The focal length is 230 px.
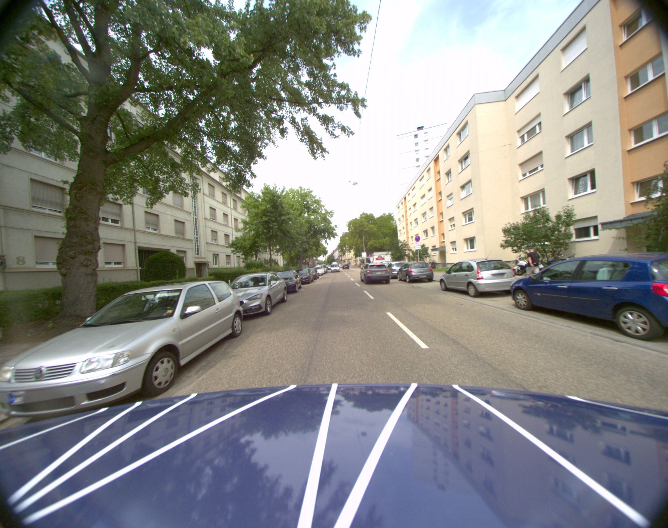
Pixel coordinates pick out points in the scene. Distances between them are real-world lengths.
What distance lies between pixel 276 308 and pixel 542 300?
8.71 m

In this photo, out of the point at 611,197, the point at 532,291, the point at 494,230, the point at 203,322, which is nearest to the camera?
the point at 203,322

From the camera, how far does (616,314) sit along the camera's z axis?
4385mm

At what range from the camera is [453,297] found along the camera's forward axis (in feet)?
33.9

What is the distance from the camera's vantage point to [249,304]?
7171 mm

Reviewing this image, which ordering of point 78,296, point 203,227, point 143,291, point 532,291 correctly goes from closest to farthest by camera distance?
1. point 532,291
2. point 78,296
3. point 143,291
4. point 203,227

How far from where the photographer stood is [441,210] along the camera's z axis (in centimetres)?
3100

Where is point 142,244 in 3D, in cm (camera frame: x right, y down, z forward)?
(-1552, -179, 1894)

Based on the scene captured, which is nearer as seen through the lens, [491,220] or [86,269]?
[86,269]

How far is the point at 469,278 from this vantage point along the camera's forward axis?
31.1 ft

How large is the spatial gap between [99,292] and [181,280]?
6136 millimetres

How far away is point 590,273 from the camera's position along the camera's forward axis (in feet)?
16.3

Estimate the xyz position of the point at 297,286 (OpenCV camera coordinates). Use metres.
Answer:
(-2.36, 1.22, 14.43)

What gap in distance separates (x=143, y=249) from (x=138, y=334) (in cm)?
2062

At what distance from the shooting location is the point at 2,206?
11062 millimetres

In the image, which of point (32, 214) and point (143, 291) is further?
point (32, 214)

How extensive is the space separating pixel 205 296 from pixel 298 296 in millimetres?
8476

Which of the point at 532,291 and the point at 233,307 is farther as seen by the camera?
the point at 532,291

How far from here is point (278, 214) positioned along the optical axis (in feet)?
78.4

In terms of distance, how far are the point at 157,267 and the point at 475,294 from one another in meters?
16.2

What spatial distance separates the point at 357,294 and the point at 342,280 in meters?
10.7

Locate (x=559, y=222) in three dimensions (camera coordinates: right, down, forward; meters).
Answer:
(14.21, -2.82, 14.88)

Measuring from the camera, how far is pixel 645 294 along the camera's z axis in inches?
155
